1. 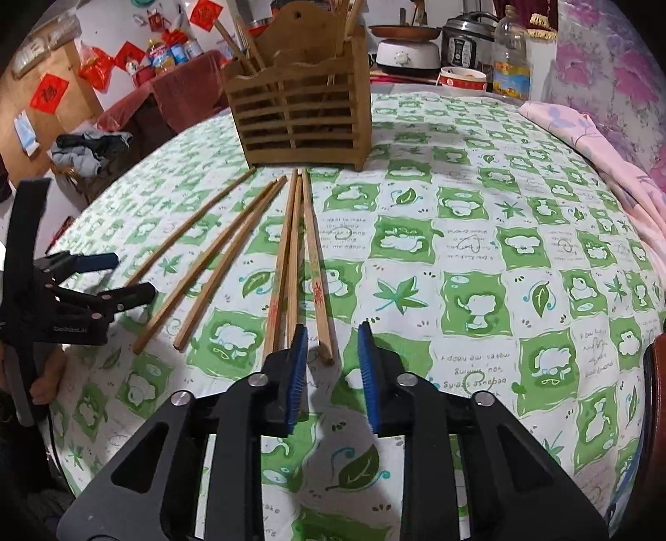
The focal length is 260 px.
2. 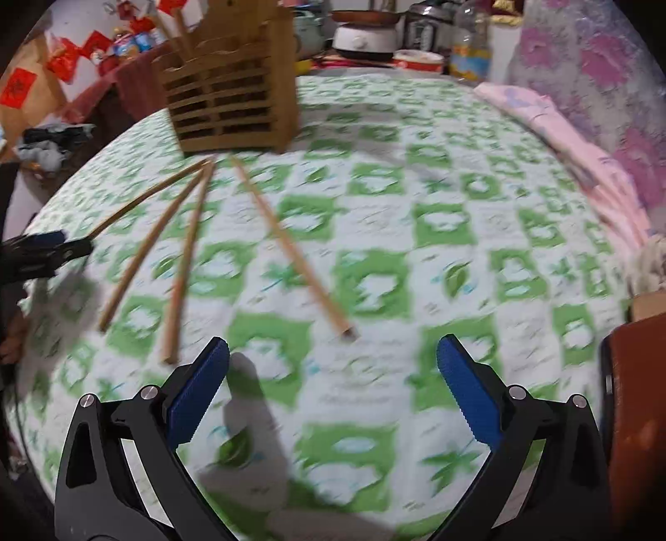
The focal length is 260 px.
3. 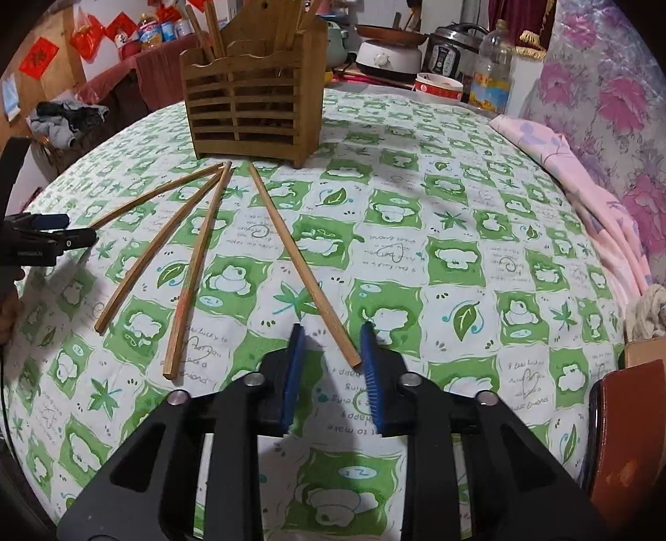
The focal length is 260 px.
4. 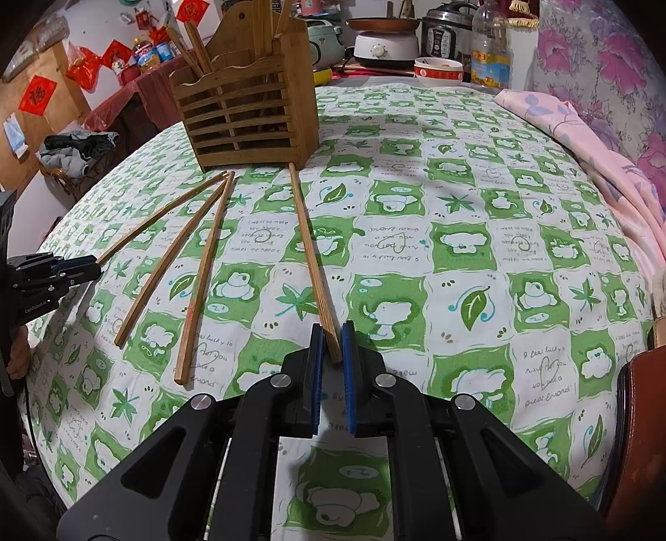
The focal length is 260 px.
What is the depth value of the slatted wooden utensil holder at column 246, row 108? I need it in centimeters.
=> approximately 20.2 cm
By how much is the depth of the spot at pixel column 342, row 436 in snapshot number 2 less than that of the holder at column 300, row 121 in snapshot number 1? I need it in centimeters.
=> 13.4 cm
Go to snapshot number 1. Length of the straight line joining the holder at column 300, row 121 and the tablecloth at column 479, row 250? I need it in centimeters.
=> approximately 20.2 cm
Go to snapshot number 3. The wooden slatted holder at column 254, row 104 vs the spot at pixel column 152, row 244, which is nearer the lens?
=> the spot at pixel column 152, row 244
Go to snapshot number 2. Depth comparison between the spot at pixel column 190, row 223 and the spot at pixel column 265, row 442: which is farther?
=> the spot at pixel column 190, row 223
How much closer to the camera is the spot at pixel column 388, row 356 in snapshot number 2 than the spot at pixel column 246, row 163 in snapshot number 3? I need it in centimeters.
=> 13.2 cm
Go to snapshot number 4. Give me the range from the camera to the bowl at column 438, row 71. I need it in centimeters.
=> approximately 40.7 cm
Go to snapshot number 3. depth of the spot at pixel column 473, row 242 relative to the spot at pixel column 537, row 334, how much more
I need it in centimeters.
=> approximately 5.2 cm
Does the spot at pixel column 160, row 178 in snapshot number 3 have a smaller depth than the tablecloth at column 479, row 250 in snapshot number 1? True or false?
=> false
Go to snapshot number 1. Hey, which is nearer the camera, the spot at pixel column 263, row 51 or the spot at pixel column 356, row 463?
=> the spot at pixel column 356, row 463
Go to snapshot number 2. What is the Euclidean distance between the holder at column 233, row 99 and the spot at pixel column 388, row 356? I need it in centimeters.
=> approximately 25.6 cm
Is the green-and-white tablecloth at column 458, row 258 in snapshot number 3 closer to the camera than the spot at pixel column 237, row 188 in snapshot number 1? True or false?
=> true
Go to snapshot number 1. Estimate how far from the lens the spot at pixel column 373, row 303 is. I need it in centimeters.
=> approximately 14.5 cm
